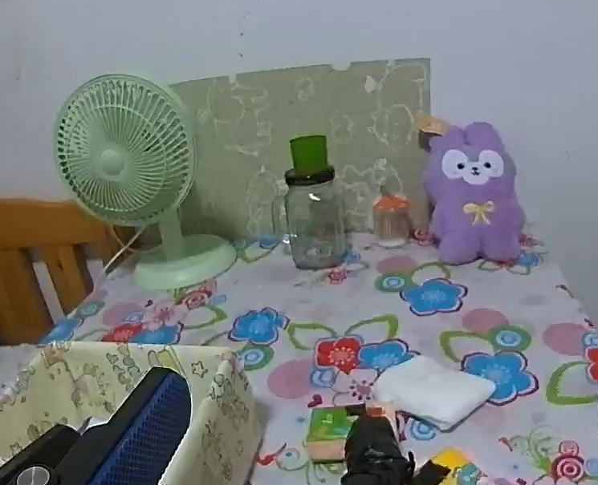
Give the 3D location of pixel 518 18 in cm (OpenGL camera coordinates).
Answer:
(32.5, 34.9, -65.1)

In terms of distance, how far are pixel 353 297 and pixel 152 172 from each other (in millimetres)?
308

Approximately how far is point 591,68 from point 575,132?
0.112 metres

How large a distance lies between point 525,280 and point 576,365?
190mm

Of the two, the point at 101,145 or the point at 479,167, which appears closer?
the point at 101,145

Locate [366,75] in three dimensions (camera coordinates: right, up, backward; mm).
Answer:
(100, 261, -738)

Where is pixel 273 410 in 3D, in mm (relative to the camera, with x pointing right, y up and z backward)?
(-28, -157, -448)

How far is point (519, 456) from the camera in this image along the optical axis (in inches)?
13.28

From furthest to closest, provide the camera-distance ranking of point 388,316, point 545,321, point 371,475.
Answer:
point 388,316 → point 545,321 → point 371,475

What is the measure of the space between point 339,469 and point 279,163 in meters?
0.553

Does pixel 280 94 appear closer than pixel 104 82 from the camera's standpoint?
No

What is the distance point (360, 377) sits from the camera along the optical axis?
1.563 feet

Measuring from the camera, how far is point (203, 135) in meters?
0.826

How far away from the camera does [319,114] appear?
0.775 metres

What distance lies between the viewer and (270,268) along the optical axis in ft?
2.450

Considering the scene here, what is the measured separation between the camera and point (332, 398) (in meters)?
0.451

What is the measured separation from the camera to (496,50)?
0.680 meters

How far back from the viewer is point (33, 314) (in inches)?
40.37

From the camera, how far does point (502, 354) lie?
0.463m

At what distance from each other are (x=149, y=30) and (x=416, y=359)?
67.8cm

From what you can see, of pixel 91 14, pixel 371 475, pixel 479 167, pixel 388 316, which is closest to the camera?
pixel 371 475

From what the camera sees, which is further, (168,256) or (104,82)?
(168,256)

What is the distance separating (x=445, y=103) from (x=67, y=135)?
56.4 cm
